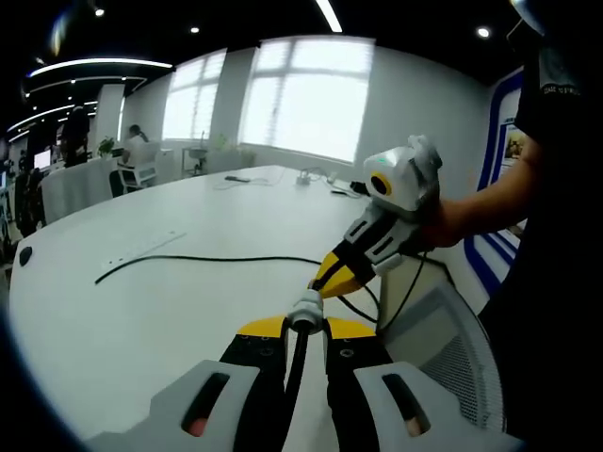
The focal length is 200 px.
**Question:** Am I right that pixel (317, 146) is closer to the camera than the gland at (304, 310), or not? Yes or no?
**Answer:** no

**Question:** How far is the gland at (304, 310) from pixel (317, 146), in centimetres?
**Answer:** 257.5

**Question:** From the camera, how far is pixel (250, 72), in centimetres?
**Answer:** 235.0

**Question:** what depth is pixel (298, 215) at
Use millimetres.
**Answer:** 849

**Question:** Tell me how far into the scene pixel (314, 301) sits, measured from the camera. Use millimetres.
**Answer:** 130

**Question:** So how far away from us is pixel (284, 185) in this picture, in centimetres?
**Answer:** 129.6

